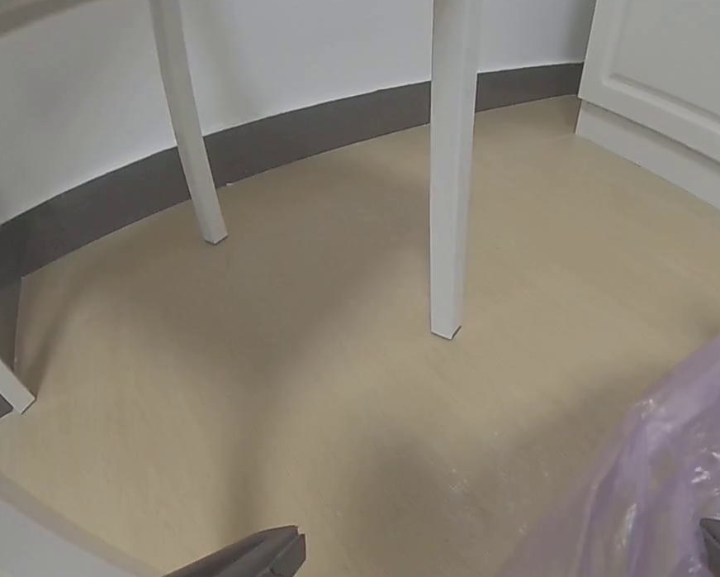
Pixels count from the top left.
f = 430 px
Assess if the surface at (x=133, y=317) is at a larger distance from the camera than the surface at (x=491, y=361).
Yes.
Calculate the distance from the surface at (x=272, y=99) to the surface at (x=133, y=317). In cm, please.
Roughly 41.6 centimetres.
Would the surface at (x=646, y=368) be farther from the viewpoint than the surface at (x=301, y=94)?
No.
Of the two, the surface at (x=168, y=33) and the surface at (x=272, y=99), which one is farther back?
The surface at (x=272, y=99).
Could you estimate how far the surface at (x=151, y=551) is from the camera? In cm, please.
Roughly 31.3 centimetres.
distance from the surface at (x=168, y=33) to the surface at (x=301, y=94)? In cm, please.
Roughly 32.1 centimetres.
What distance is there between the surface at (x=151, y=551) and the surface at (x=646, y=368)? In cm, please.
Roughly 50.1 centimetres.
